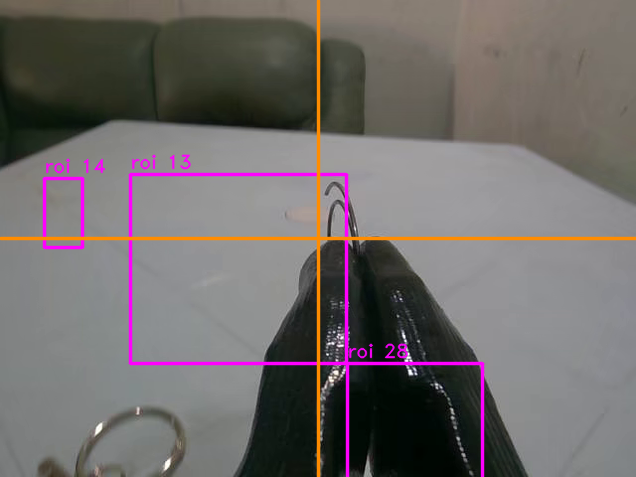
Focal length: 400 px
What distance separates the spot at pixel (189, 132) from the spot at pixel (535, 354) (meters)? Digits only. 0.820
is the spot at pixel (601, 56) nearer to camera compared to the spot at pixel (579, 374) No.
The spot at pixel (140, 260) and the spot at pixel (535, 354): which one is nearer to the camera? spot at pixel (535, 354)
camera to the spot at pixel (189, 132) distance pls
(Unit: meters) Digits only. 0.885
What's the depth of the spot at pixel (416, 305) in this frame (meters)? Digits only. 0.068
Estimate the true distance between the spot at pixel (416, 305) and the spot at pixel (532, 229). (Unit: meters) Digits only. 0.384
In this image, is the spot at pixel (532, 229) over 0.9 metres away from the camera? No.
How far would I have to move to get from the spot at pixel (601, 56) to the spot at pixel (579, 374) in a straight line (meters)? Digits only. 0.835
